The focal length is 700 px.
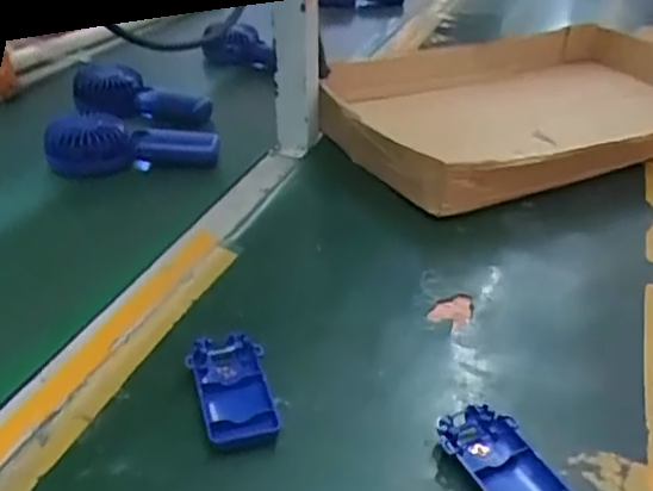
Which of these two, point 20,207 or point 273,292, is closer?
point 273,292

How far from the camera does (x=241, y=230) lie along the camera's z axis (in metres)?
0.65

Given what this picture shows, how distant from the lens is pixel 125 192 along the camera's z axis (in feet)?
2.69

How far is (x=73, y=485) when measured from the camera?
40.7cm

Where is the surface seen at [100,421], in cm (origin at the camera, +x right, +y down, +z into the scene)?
(-14.6, 11.3, 45.0)

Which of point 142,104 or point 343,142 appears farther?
point 142,104

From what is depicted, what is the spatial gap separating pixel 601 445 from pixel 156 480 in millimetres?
292

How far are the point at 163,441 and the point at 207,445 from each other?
1.12 inches

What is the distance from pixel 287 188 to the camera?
0.74 m

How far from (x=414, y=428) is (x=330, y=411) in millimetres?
57

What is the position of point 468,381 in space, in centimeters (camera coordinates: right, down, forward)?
(10.1, 9.7, 49.4)

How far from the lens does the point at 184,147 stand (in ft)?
2.58

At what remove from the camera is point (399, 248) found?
2.120ft

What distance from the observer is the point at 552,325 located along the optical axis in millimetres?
540

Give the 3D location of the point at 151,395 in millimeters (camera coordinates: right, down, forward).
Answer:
(-117, 100, 467)

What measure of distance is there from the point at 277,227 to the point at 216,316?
0.14 meters

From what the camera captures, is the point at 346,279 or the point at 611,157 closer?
the point at 346,279

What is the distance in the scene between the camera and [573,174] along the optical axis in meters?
0.78

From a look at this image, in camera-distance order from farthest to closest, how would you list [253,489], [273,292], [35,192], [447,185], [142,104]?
[142,104] → [35,192] → [447,185] → [273,292] → [253,489]

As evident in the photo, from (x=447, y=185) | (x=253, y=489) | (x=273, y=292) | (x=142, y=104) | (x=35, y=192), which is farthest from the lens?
(x=142, y=104)

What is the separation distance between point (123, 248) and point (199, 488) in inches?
19.83

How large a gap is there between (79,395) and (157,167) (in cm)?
40.4

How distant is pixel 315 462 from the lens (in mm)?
430
